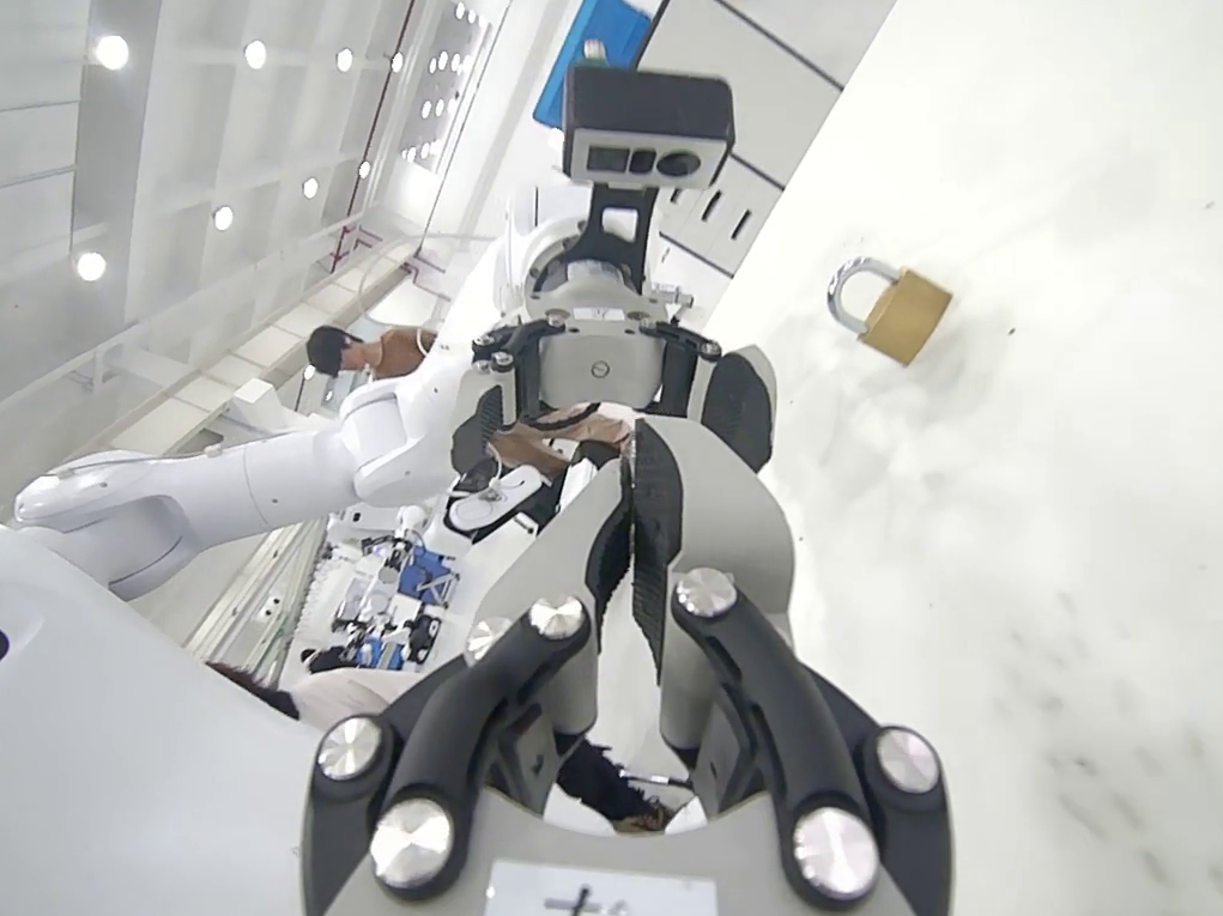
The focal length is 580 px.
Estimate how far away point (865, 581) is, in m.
0.268
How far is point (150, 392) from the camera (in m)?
4.587
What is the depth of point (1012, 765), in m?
0.171
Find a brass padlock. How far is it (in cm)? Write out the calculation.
Position in the image: (906, 316)
Edges: (861, 340), (904, 268)
Apparent size = sqrt((904 - 861)**2 + (340 - 268)**2) = 84 px
Actual size ~ 4.2 cm
Depth = focal length * actual size / apparent size = 580 * 4.2 / 84 = 29.0 cm
